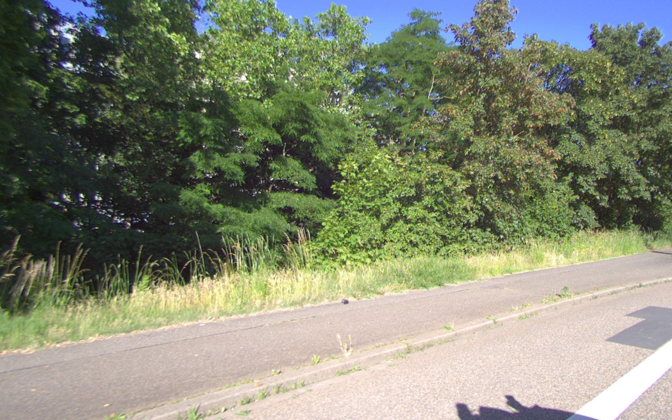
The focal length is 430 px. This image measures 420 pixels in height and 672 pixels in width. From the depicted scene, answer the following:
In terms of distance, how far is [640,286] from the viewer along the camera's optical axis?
10.2 m

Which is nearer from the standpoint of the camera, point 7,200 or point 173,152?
point 7,200

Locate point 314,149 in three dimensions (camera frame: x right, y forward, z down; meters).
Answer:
(-0.96, 19.74, -2.68)

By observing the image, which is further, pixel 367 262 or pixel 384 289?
pixel 367 262

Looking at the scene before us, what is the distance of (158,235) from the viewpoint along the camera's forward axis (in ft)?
57.6

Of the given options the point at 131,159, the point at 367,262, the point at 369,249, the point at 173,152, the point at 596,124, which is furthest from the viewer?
the point at 596,124

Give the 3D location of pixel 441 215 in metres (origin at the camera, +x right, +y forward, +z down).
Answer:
(3.26, 12.90, 0.16)

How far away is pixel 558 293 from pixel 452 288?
6.97 feet

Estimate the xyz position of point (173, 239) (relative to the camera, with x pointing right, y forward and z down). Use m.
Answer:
(-5.69, 15.25, 1.01)

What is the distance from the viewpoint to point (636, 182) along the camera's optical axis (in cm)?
2340

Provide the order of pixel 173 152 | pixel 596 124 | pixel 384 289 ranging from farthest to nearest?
1. pixel 596 124
2. pixel 173 152
3. pixel 384 289

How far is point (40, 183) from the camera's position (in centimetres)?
1506

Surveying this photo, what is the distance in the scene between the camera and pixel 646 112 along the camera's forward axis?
24.0 m

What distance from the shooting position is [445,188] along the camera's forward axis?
1226 cm

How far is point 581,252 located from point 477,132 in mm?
6364

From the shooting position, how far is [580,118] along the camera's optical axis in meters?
22.6

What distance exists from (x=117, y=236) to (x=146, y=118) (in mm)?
6148

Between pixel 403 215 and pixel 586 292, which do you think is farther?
pixel 403 215

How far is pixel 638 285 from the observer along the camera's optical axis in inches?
402

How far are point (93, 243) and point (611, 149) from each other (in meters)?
23.5

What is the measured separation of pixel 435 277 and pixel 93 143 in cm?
1750

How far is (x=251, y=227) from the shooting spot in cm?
1655

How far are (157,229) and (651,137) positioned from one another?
983 inches
